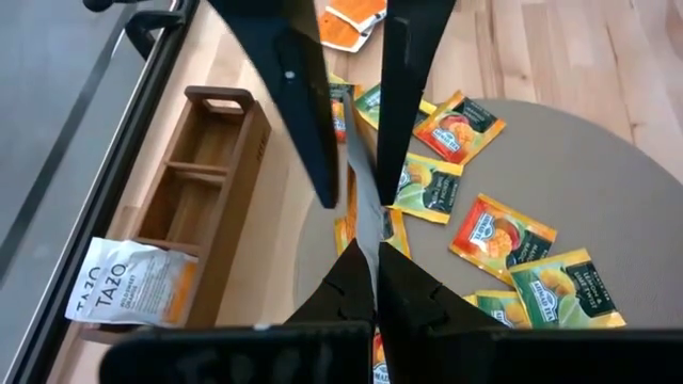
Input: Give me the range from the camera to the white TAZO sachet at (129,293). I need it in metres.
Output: Approximately 0.278 metres.
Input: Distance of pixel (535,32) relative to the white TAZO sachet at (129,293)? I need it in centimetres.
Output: They're about 51.2 centimetres apart.
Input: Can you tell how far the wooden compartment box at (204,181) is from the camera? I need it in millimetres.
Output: I'd estimate 350 millimetres.
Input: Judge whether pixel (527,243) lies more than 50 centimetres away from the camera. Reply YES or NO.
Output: NO
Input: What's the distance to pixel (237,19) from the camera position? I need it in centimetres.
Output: Close to 8.8 centimetres.
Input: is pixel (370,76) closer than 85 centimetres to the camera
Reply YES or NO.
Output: YES
